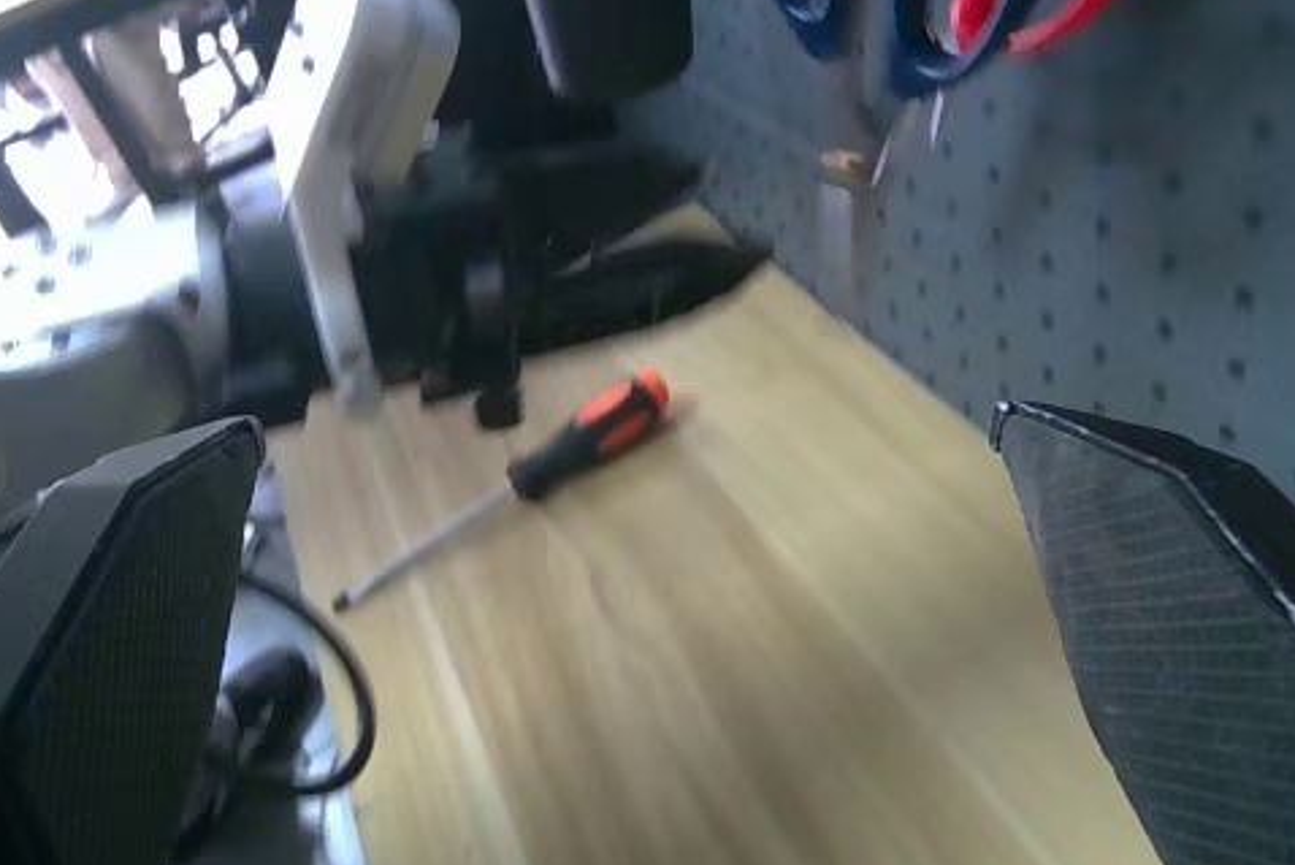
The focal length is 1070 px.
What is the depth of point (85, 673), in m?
0.07
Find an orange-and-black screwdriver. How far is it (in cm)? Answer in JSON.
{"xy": [616, 418], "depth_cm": 48.7}
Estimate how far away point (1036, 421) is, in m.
0.10
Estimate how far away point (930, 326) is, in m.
0.44
